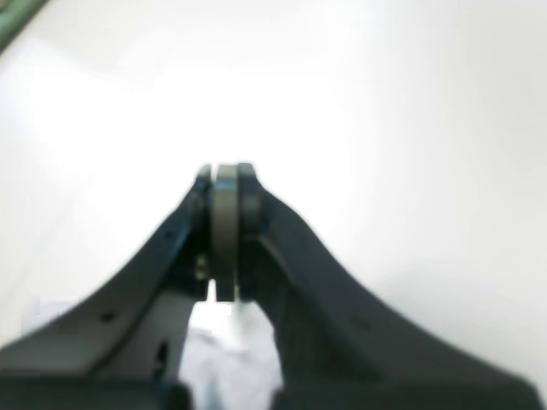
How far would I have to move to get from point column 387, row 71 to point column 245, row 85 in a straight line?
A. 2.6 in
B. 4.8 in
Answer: B
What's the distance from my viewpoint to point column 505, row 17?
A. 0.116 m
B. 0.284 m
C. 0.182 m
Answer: B
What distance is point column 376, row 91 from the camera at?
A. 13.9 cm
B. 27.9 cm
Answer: B
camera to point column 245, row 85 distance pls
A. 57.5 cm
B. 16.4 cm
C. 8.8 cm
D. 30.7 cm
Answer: D
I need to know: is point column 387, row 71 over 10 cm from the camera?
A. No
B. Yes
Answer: B
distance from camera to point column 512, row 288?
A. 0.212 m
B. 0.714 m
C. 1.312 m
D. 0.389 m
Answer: A
